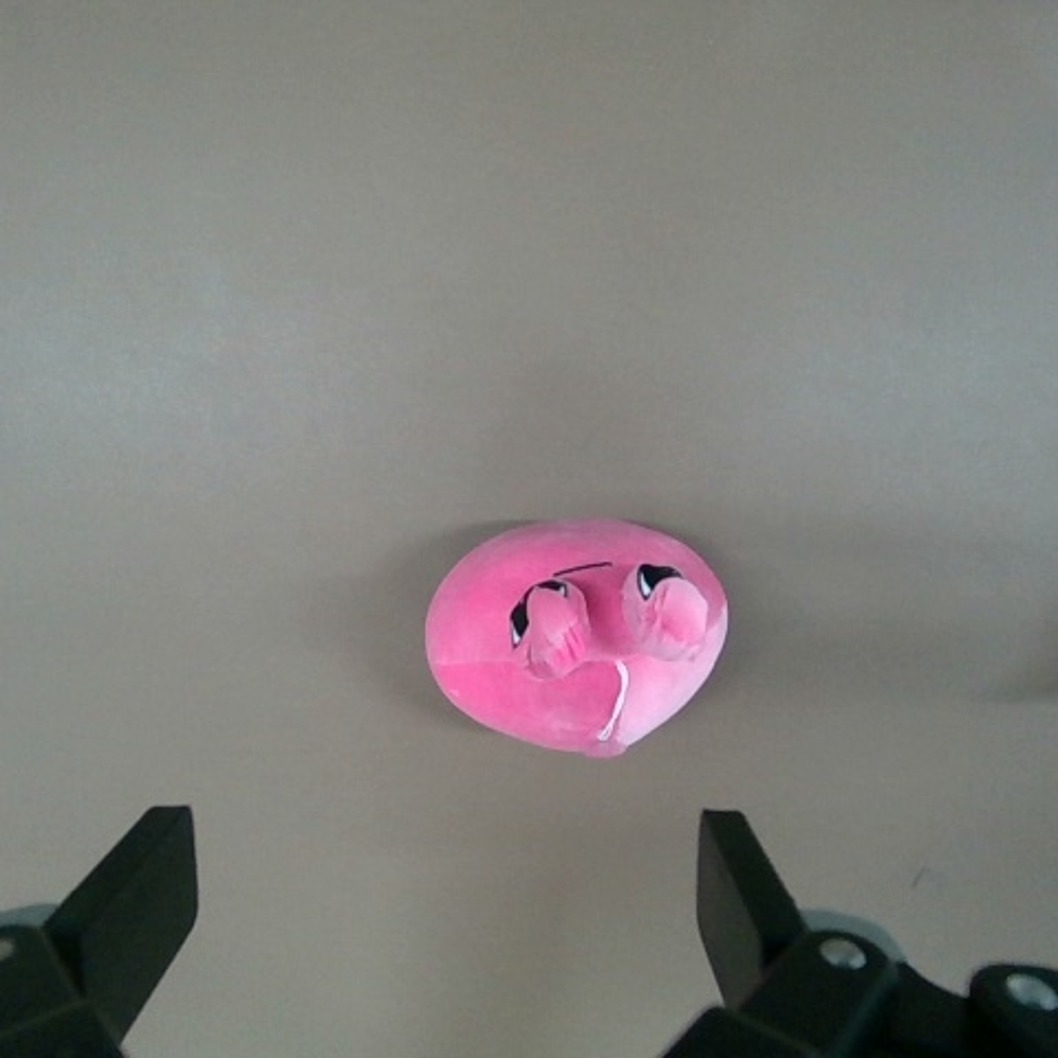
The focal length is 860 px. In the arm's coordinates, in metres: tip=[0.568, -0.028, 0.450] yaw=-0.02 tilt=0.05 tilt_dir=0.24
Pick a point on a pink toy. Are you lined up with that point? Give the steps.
Pink toy: at (574, 633)
Going straight down, the gripper lands at: (455, 596)
Error right in the image ≈ 0.060 m
Error up in the image ≈ -0.007 m
Image right, in the arm's axes = (cos(yaw), sin(yaw)) = (cos(-0.02), sin(-0.02)) = (1.000, -0.020)
Image up, in the arm's axes = (-sin(yaw), cos(yaw)) = (0.020, 1.000)
Move = error right × image right + error up × image up = 0.060 × (1.000, -0.020) + (-0.007) × (0.020, 1.000) = (0.060, -0.008) m
New position = tip + move = (0.568, -0.028) + (0.060, -0.008) = (0.628, -0.036) m
Distance to move = √(0.060² + (-0.008)²) = 0.061 m
Lined up (within 0.02 m)? 0.061 ≥ 0.02, so no
